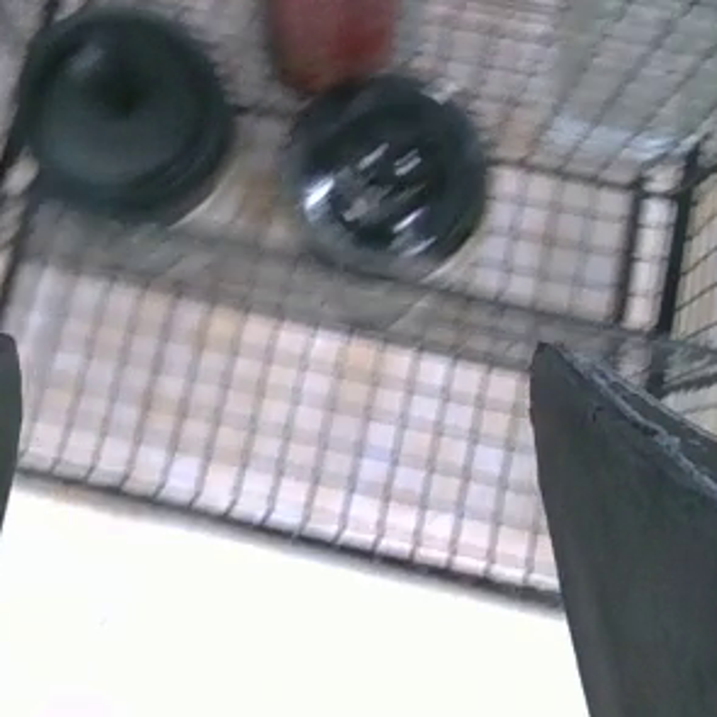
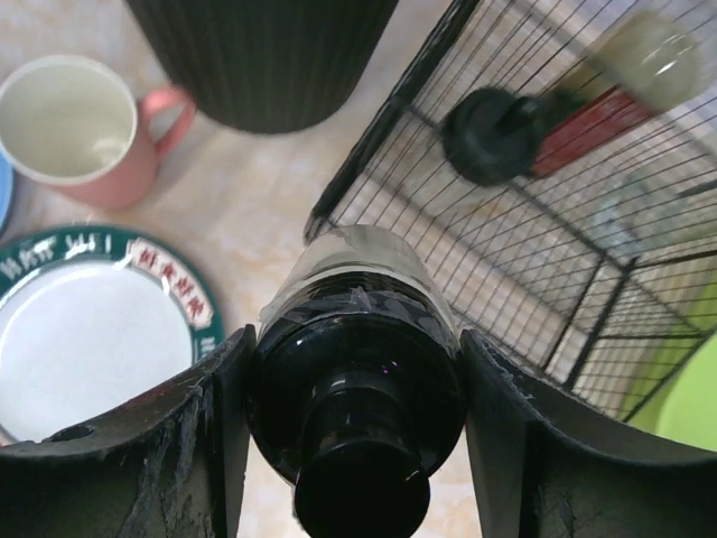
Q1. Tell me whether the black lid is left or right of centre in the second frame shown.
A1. right

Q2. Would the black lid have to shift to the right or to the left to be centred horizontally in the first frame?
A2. right

